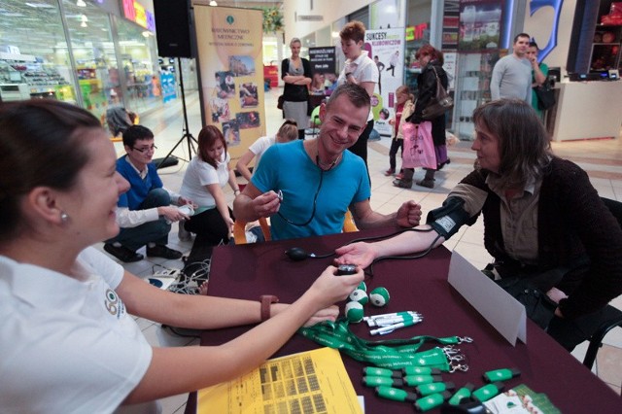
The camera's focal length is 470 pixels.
Q1. I'd like the distance from the camera to the tripod stand at pixel (x=186, y=129).
[A] 15.5 ft
[B] 8.0 ft
A1. [A]

